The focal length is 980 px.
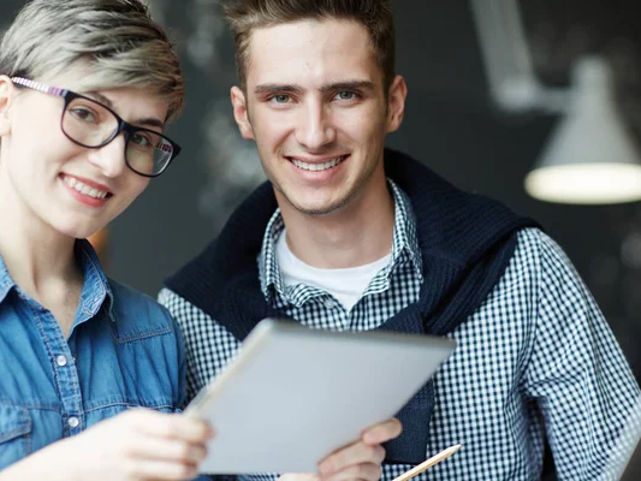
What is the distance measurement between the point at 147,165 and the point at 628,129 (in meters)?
3.38

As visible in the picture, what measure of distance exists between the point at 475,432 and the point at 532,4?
10.4 ft

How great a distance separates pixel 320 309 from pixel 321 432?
769 mm

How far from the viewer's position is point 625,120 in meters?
4.74

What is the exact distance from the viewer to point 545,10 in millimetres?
4774

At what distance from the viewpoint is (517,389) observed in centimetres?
211

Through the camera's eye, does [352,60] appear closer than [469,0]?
Yes

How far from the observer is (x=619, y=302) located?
4.78 metres

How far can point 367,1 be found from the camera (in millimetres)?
2160

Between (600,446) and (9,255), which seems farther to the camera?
(600,446)

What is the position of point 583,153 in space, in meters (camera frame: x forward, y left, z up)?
(4.32, -1.16, 0.38)

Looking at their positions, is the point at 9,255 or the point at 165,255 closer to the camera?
the point at 9,255

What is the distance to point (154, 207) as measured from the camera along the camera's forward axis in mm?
4482

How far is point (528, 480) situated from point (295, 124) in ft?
2.99

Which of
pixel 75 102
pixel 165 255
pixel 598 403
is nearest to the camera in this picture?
pixel 75 102

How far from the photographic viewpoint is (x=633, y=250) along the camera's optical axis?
480 cm

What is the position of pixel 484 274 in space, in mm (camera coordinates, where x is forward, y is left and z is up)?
(2120, -354, -74)

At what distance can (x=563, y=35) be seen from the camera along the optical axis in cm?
483

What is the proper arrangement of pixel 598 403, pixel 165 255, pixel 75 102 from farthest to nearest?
pixel 165 255
pixel 598 403
pixel 75 102

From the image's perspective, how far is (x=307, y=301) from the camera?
215 centimetres

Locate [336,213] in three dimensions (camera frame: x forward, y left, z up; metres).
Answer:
(2.20, -0.04, 0.06)

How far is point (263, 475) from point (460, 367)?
476 millimetres

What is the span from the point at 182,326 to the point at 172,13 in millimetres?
2727
